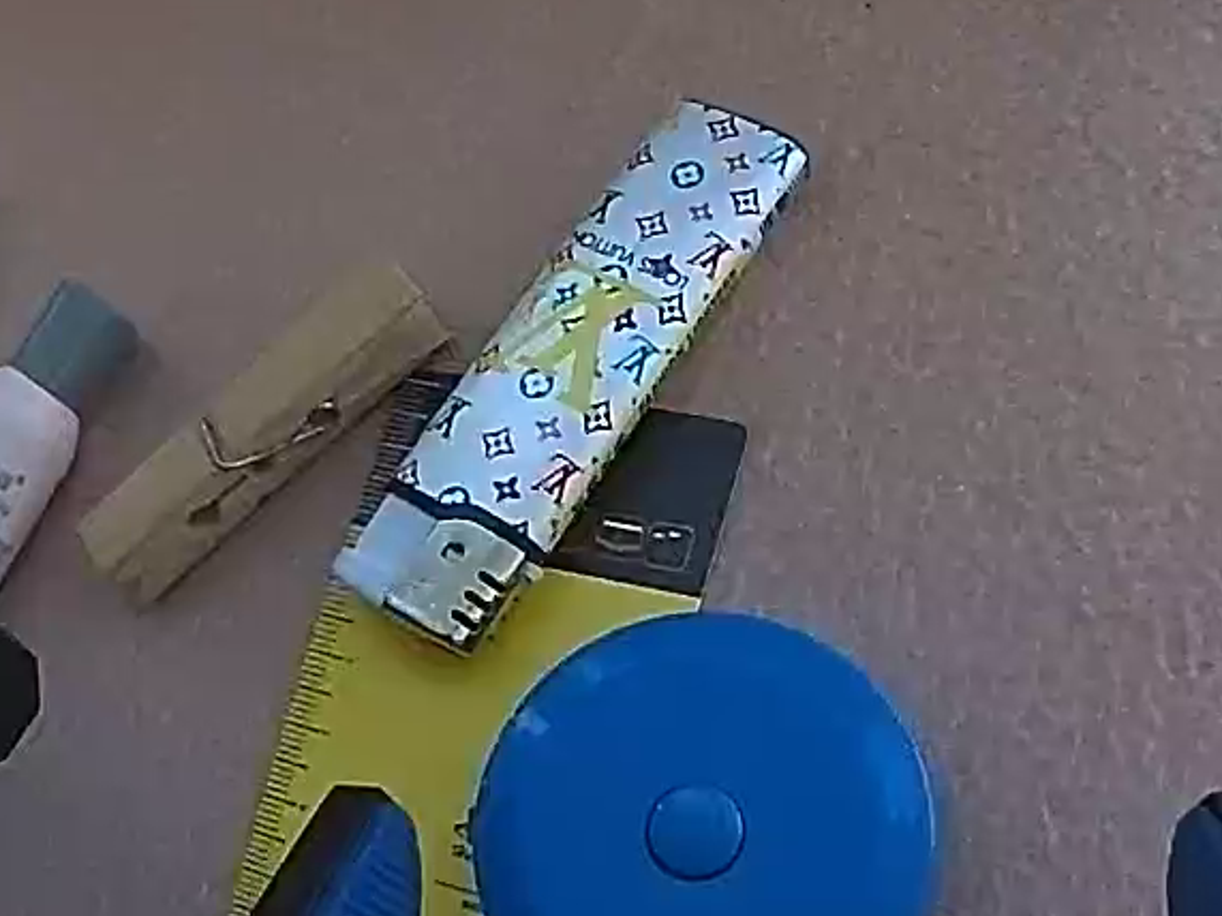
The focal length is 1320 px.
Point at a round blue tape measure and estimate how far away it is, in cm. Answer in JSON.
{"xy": [703, 818], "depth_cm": 13.4}
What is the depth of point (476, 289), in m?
0.185
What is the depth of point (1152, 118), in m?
0.179
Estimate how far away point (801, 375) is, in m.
0.170
